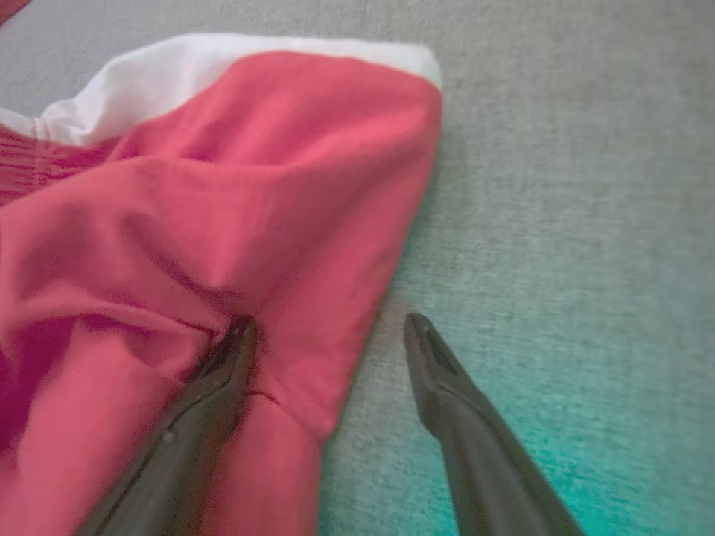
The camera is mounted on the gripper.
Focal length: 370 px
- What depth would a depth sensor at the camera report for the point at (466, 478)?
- 65mm
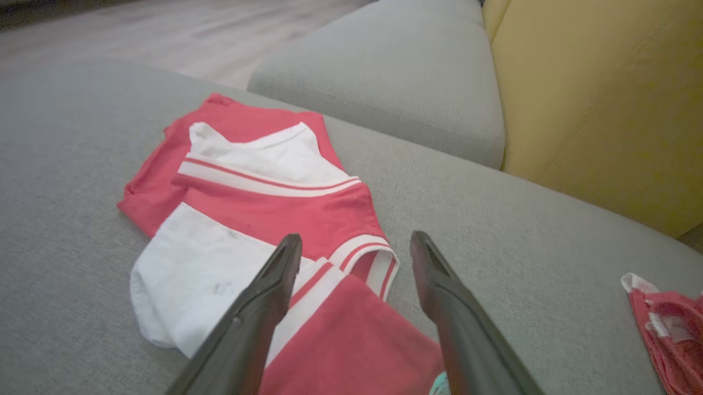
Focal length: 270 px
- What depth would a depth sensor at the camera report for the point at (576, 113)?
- 392mm
